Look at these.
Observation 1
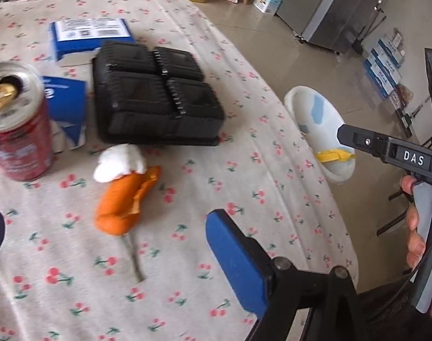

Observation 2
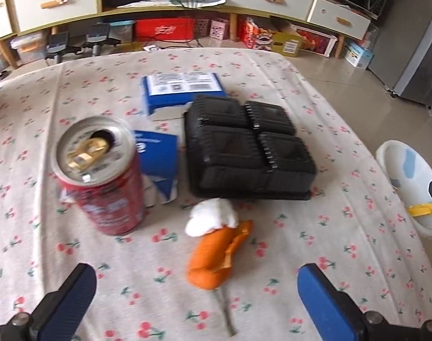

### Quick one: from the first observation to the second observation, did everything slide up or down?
down

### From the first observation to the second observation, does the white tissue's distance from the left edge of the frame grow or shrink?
grow

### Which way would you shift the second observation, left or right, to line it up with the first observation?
left

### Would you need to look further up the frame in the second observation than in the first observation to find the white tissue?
no

